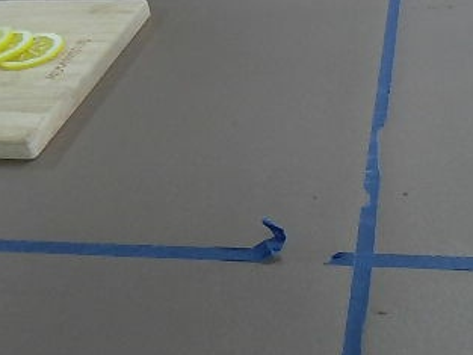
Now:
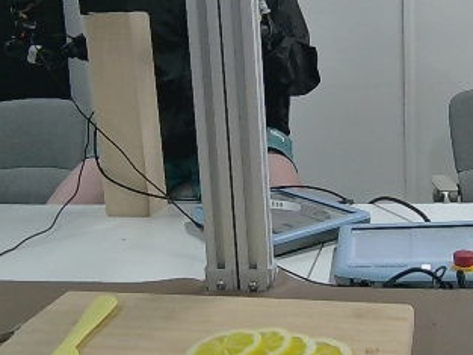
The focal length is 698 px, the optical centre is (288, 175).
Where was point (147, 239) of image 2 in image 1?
out of view
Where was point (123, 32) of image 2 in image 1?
out of view
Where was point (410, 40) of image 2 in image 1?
out of view
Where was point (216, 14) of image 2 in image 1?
out of view
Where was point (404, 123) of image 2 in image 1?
out of view
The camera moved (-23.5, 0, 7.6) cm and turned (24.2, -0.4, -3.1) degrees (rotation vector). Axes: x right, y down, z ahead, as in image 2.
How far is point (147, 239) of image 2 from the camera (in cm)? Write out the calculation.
In image 1: out of view, so can't triangulate
Depth by eye: about 123.6 cm
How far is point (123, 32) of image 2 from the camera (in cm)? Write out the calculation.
In image 1: out of view, so can't triangulate
Depth by eye: about 131.5 cm
